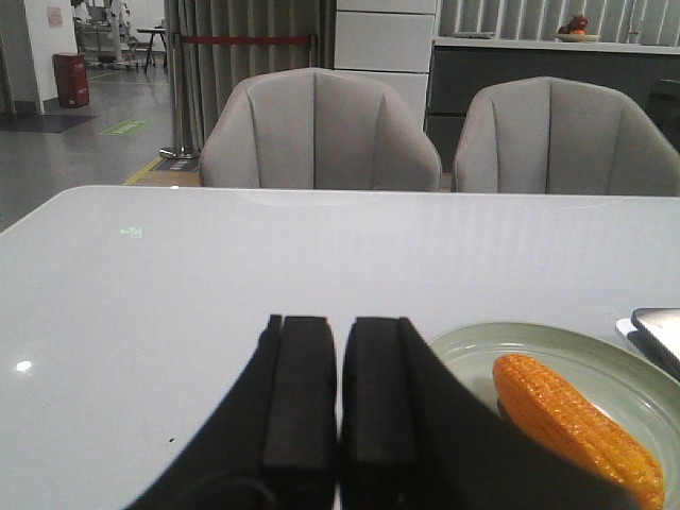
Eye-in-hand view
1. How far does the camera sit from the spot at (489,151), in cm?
111.0 centimeters.
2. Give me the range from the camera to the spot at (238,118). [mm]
1043 millimeters.
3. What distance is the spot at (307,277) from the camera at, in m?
0.580 meters.
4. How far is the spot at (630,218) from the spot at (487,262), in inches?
12.4 inches.
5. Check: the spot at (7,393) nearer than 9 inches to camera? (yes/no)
No.
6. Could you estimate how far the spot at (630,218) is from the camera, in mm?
794 millimeters.
